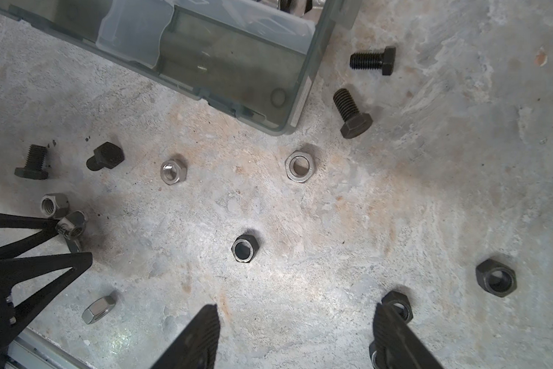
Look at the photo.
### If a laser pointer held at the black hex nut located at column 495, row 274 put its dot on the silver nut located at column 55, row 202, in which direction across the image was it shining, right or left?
Left.

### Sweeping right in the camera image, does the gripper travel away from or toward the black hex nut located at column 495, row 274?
Toward.

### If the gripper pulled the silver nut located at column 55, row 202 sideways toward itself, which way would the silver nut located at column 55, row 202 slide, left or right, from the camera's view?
Right.

